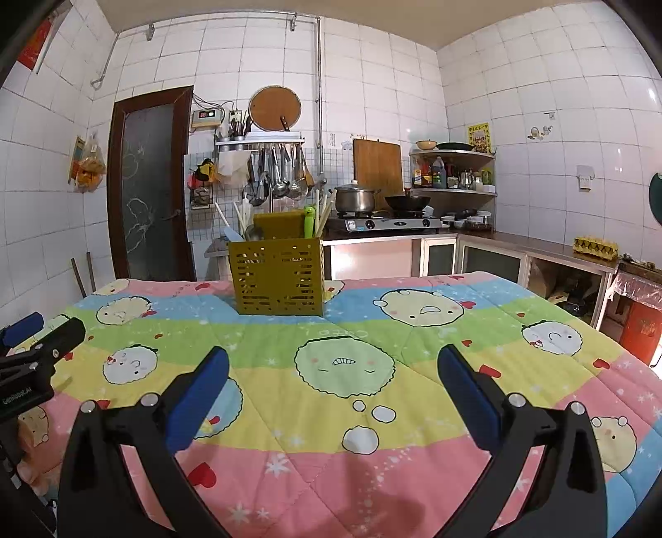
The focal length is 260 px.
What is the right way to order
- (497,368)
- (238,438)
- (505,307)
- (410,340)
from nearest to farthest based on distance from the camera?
(238,438), (497,368), (410,340), (505,307)

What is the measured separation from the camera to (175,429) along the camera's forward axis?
0.191 feet

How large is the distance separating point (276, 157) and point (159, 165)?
830 mm

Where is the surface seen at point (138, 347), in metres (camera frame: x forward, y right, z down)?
(0.289, -0.290, 0.113)

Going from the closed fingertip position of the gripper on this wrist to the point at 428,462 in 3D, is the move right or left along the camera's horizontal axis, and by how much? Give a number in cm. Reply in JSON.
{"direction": "right", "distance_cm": 7.1}

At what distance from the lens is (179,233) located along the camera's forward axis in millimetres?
1490

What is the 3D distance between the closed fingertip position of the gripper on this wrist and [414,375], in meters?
0.17

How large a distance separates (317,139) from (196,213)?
3.256 ft

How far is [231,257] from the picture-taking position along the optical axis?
15.76 inches

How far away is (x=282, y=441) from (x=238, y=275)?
0.29 metres

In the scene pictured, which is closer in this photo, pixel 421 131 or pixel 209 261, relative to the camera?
pixel 209 261

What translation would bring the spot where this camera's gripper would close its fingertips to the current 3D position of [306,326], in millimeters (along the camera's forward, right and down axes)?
(243, -39, 45)

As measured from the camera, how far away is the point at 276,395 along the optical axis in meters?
0.23

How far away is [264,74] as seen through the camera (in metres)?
1.40

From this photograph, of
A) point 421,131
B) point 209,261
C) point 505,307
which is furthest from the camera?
point 421,131

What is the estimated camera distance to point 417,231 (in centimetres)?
151.6

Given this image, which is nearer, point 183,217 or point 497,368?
point 497,368

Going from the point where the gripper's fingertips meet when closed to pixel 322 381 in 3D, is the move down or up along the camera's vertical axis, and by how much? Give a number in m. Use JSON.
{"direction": "down", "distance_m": 0.078}

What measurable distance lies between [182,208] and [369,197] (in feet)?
4.02

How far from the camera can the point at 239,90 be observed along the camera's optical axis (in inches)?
54.14

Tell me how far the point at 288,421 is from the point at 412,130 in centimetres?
233.8

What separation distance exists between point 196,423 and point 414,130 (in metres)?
2.42

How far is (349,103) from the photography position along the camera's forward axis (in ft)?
5.51

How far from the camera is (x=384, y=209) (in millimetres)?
1740

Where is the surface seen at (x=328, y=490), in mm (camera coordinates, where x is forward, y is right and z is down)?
(127, -3, 149)

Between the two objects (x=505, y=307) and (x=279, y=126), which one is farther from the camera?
(x=279, y=126)

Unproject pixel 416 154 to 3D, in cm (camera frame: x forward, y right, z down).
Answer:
(191.2, 71.6, -99.3)
